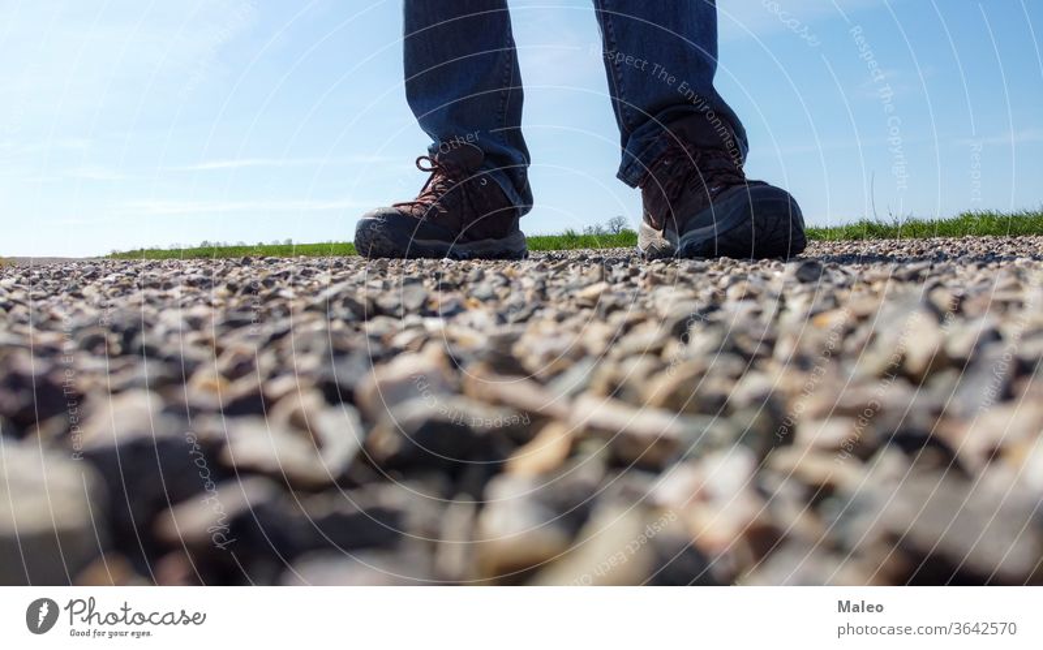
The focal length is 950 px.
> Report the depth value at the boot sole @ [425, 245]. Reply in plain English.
The camera sees the boot sole @ [425, 245] at a depth of 1.5 m.
